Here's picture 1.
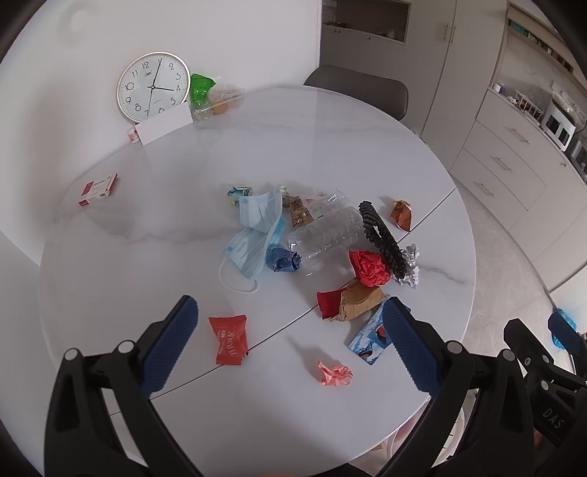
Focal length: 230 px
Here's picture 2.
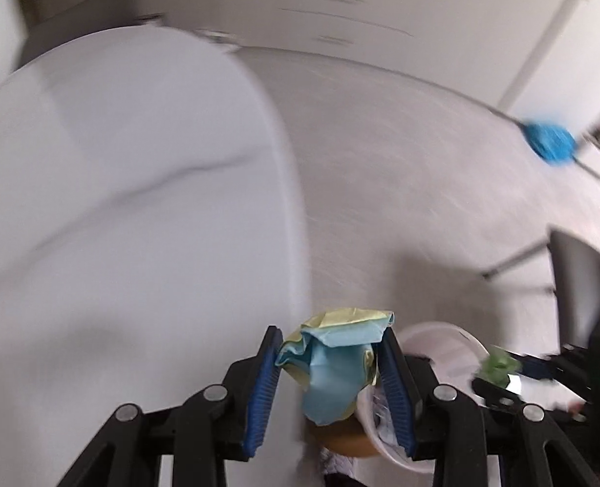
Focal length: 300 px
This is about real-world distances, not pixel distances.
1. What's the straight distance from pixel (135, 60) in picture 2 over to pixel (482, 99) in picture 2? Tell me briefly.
Around 1982 millimeters.
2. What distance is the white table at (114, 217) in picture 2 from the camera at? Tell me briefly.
I'd say 242 millimeters.
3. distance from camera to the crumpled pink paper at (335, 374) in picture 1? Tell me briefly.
270 millimeters.
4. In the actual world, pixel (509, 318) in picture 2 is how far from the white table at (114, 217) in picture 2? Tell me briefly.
Straight line: 1286 millimeters.
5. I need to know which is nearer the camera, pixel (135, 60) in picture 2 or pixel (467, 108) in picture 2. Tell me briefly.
Pixel (135, 60) in picture 2 is closer to the camera.
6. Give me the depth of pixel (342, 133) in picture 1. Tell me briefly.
587 millimeters from the camera.
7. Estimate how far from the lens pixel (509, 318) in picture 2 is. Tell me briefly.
It's 969 millimeters away.
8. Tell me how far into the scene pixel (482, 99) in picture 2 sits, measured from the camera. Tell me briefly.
The depth is 1554 millimeters.
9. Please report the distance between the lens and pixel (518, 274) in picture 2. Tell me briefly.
I'd say 1065 millimeters.
